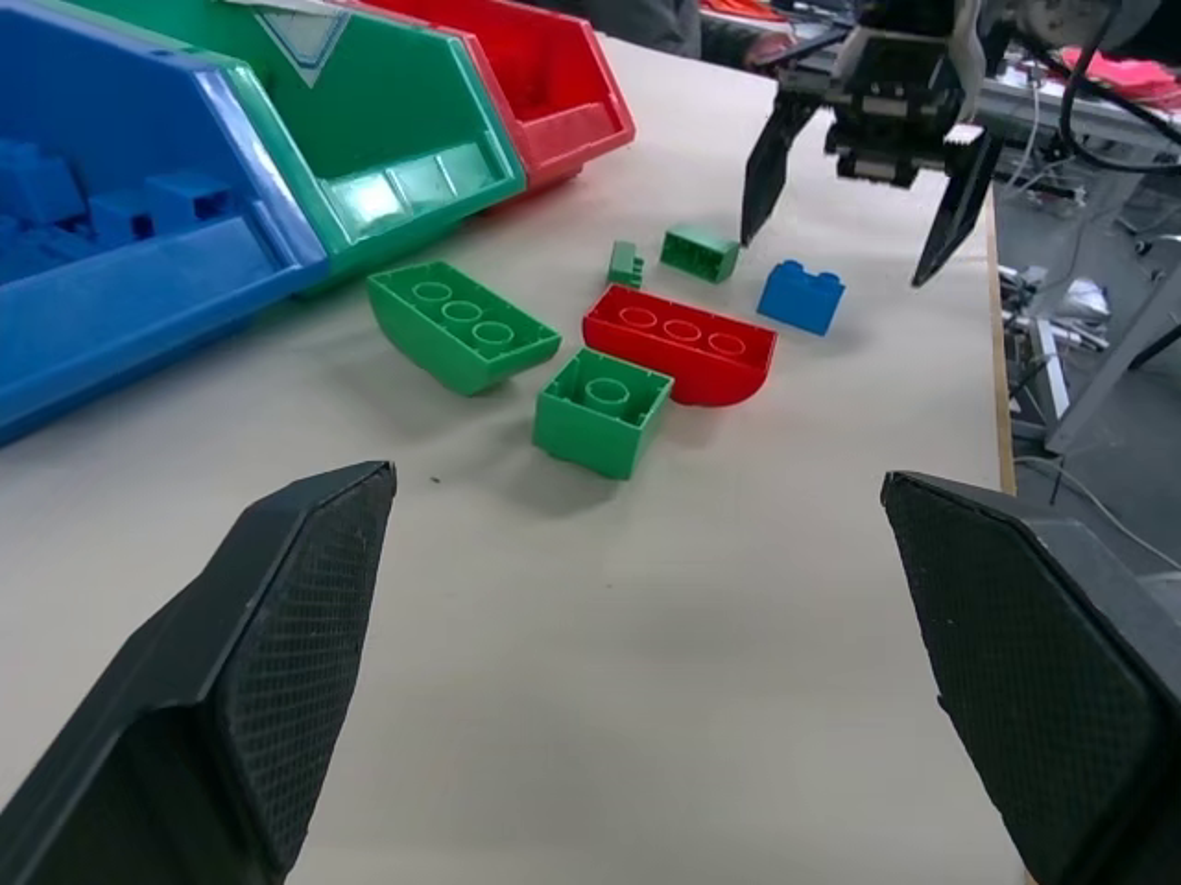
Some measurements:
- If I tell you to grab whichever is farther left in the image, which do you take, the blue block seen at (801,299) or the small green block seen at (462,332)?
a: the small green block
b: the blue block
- a
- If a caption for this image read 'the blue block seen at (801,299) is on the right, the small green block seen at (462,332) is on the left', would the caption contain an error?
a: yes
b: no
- b
